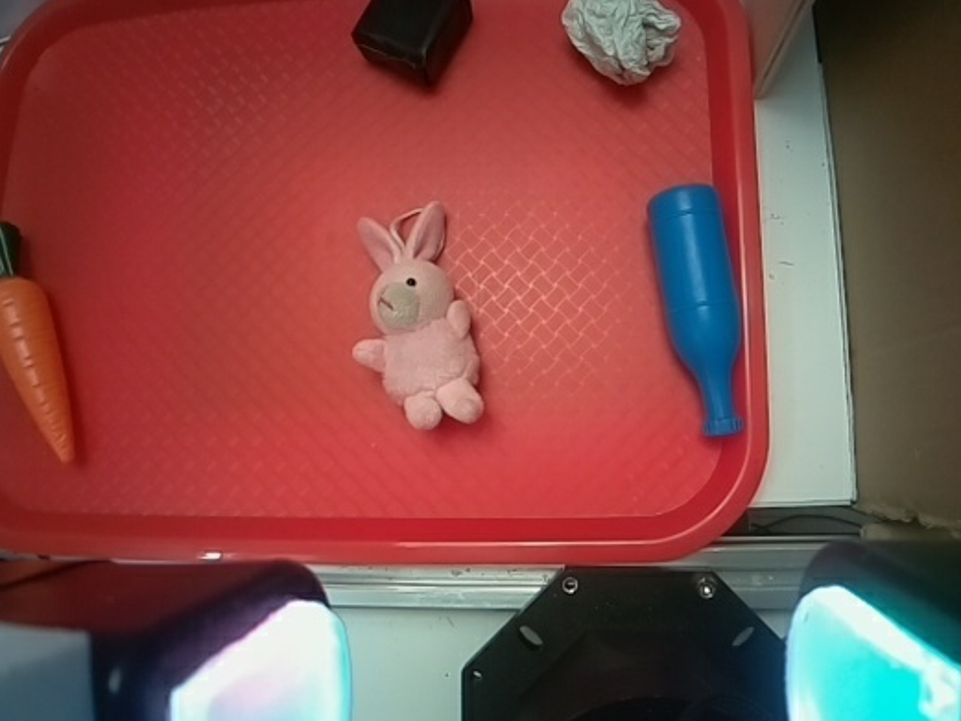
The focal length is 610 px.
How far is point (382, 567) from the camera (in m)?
0.28
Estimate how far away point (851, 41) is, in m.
0.26
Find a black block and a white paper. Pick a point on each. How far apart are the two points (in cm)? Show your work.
Black block: pixel (412, 23), depth ≈ 27.9 cm
White paper: pixel (620, 23), depth ≈ 26.8 cm
Difference in the image plane ≈ 9.7 cm
Depth difference = 27.9 - 26.8 = 1.1 cm
Distance = √(difference in the image plane² + depth difference²) = √(9.7² + 1.1²) = 9.8 cm
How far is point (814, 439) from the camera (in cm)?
28.2
